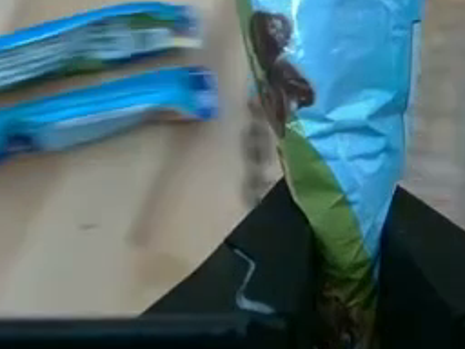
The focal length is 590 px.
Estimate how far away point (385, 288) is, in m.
0.078
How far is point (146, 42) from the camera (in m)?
0.291
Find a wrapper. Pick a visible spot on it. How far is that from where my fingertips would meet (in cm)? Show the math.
Where the fingertips would meet: at (336, 194), depth ≈ 11.0 cm
Wrapper: at (91, 40), depth ≈ 28.7 cm
Ahead = object depth - fingertip depth = 28.7 - 11.0 = 17.7 cm
Right of the fingertips ≈ -10.3 cm
Down from the fingertips ≈ -4.4 cm
Straight-line distance = √(ahead² + right² + down²) = √(17.7² + (-10.3)² + (-4.4)²) = 20.9 cm
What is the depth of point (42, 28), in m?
0.282
